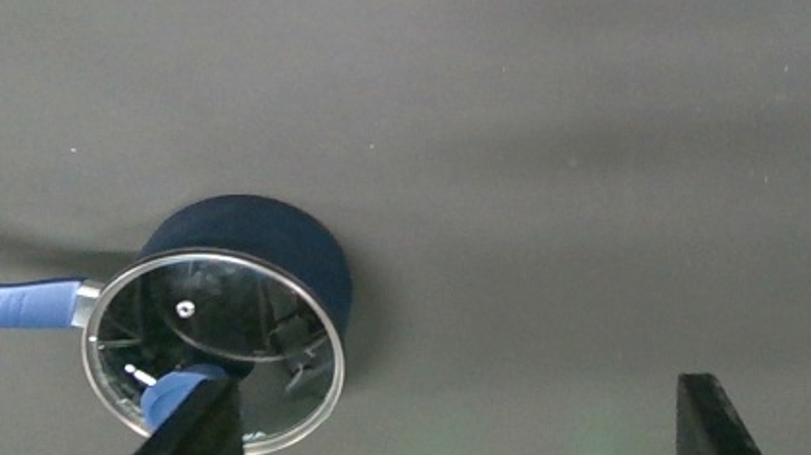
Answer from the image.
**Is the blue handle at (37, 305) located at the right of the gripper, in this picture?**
No

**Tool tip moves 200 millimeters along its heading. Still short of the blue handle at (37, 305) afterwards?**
Yes

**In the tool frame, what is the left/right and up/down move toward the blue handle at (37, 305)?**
Left 297 millimeters / down 72 millimeters

